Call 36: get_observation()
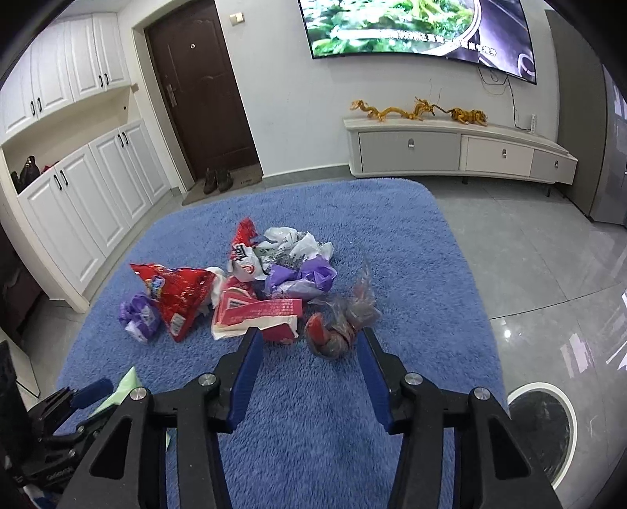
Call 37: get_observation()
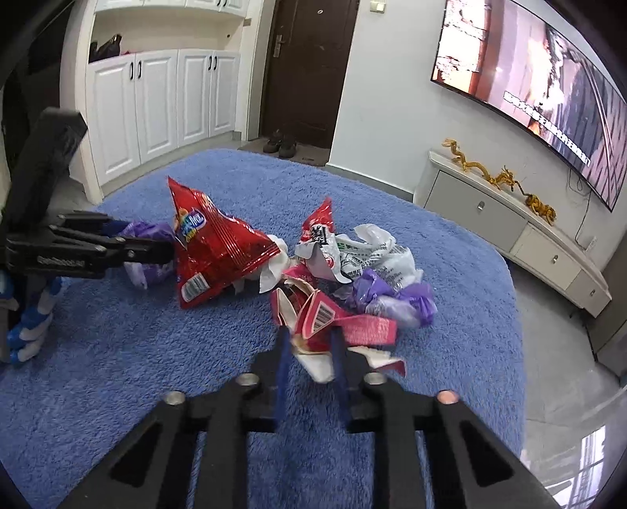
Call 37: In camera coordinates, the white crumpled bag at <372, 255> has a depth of 16.4 cm.
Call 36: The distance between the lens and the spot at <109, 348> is 22.7 cm.
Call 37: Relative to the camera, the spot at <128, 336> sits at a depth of 13.1 cm.
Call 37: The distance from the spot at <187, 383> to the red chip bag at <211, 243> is 8.8 cm.
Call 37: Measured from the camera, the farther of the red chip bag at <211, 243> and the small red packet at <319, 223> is the small red packet.
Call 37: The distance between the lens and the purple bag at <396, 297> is 15.0 cm.
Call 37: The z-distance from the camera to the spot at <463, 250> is 26.6 cm.
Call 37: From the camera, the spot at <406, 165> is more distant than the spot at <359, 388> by 118.9 cm.
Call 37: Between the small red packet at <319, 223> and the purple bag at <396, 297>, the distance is 8.0 cm.
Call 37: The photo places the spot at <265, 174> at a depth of 33.9 cm.
